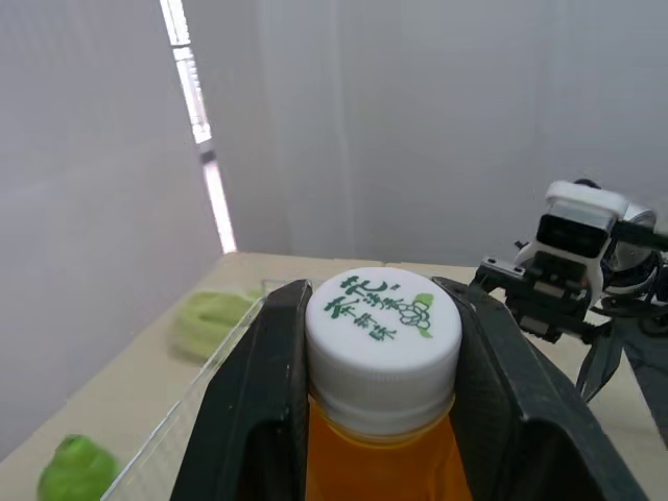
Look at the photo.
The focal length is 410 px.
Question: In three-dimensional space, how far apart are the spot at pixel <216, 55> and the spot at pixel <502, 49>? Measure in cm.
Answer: I'd say 60 cm.

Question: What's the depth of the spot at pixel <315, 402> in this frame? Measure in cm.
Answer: That's 8 cm.

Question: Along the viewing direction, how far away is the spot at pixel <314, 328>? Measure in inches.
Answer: I'd say 3 in.

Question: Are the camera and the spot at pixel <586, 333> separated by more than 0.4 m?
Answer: No.

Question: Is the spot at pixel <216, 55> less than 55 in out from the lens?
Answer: Yes.

